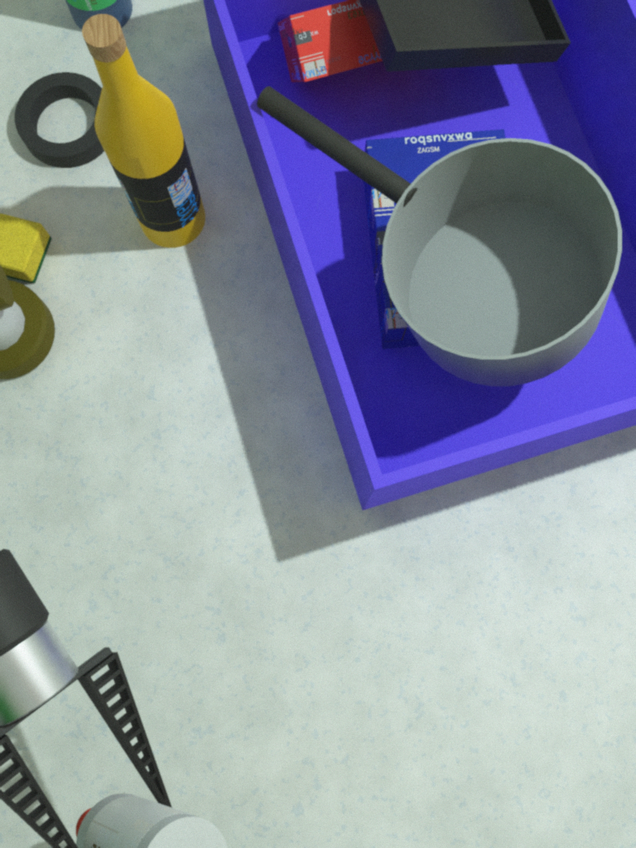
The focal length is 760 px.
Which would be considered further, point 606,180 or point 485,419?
point 606,180

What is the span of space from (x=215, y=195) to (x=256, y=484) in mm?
345

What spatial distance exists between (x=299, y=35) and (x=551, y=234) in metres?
0.346

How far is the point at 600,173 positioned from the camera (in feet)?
2.922

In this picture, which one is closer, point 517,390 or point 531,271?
point 531,271

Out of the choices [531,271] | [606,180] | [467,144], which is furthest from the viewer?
[606,180]

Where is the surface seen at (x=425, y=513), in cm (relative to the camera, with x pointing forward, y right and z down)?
(80.7, 11.4, 9.6)

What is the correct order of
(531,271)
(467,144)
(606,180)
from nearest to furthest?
(531,271) → (467,144) → (606,180)

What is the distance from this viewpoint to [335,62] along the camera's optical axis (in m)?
0.829

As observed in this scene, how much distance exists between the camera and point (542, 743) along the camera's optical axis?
0.758m

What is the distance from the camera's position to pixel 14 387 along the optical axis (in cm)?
83.6

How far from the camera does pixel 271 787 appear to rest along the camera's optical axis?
748mm

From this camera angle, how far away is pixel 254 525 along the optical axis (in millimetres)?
804

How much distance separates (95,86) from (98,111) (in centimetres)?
25.4

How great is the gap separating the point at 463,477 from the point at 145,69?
0.622m

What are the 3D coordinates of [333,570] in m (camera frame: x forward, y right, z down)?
(0.794, 0.016, 0.154)

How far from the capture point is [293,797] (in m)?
0.747

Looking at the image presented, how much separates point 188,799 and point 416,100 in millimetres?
815

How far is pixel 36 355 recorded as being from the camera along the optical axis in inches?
32.25

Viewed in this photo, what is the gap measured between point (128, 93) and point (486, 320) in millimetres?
388

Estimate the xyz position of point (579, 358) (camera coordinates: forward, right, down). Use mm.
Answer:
(842, 291, -73)

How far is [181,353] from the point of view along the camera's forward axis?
845 millimetres
